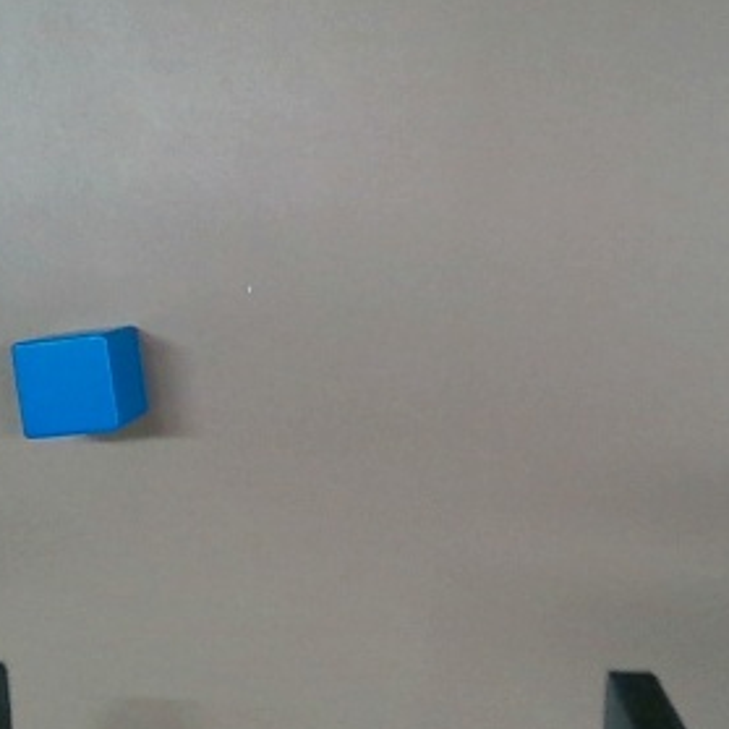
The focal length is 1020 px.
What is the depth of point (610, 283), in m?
0.53
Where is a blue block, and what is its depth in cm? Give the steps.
Location: (79, 382)
Endpoints: (19, 391), (143, 376)
Size in the image = sqrt((143 - 19)^2 + (391 - 376)^2) = 125 px
True size ≈ 6.2 cm
Depth = focal length * true size / size in the image = 1020 * 6.2 / 125 = 50.6 cm
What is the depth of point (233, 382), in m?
0.55
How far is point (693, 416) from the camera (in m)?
0.53
